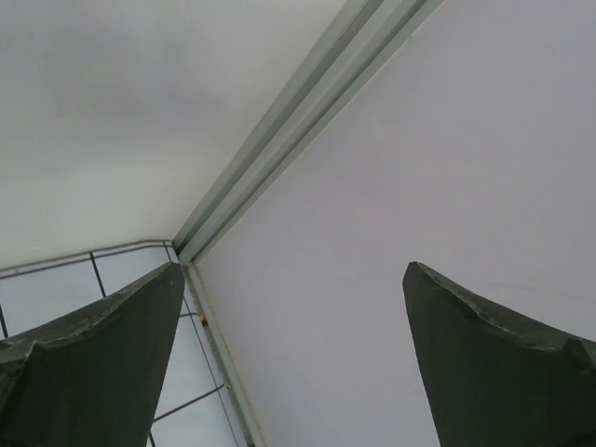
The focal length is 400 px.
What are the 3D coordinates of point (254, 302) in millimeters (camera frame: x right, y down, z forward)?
(-43, 79, 402)

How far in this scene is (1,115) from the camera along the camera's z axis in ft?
0.690

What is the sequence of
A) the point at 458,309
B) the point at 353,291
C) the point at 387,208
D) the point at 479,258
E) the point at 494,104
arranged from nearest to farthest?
1. the point at 458,309
2. the point at 494,104
3. the point at 479,258
4. the point at 387,208
5. the point at 353,291

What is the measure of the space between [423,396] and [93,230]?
0.311 m

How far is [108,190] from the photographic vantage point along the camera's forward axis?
319 mm

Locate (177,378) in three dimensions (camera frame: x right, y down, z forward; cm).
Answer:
(-11.9, 15.2, 39.3)

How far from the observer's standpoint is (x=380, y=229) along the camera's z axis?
27.7 centimetres

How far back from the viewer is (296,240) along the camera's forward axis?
341 mm

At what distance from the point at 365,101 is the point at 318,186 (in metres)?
0.075

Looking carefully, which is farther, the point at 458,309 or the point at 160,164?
the point at 160,164

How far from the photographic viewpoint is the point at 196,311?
1.467 feet

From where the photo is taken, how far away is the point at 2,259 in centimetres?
34.5

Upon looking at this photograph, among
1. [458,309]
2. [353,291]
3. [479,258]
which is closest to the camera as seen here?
[458,309]

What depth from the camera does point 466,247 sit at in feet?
0.767

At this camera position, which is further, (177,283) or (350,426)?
(350,426)

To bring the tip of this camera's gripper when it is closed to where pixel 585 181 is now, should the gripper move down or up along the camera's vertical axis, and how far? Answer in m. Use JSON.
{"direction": "up", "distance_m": 0.037}

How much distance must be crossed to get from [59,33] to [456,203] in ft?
0.729

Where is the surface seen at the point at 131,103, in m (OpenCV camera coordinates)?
(-0.102, -0.073, 0.245)

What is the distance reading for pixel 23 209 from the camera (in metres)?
0.294

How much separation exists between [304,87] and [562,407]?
0.256 meters

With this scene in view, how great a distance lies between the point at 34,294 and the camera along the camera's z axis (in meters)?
0.360

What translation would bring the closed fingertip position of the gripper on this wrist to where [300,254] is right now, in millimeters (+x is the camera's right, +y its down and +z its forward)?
(3, 9, 191)

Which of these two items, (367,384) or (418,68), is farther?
(367,384)

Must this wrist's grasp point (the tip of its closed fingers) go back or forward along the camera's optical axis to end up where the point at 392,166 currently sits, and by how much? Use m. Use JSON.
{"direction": "forward", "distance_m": 0.111}

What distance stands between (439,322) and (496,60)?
156 mm

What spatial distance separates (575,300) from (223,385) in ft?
1.111

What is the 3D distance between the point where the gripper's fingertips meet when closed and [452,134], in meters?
0.137
